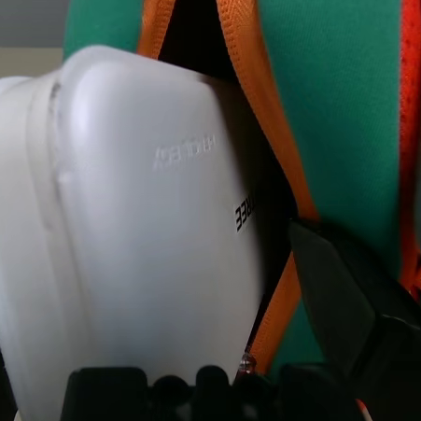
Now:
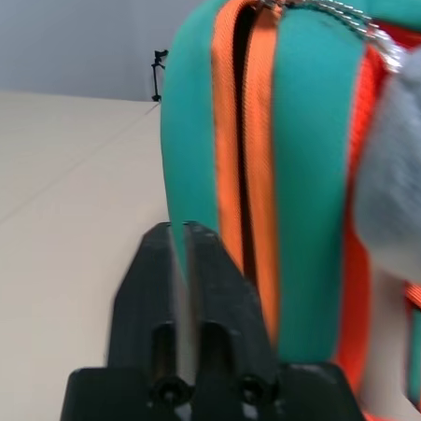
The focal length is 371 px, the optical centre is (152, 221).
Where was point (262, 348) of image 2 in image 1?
on the gripper
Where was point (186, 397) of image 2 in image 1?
on the gripper
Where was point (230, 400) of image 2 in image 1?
on the gripper
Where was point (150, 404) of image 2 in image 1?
on the gripper
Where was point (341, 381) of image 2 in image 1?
on the gripper
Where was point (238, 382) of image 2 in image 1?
on the gripper
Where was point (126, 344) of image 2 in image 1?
on the gripper
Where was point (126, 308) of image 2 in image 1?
on the gripper
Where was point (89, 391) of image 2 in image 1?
on the gripper
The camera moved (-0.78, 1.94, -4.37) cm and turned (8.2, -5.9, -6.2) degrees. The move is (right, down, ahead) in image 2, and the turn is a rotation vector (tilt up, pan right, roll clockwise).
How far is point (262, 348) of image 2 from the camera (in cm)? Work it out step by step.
Same point in image 1: it moves with the camera, so can't triangulate
Estimated depth ≈ 7.3 cm
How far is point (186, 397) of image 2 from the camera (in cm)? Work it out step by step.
Same point in image 1: it moves with the camera, so can't triangulate
Estimated depth ≈ 6.2 cm
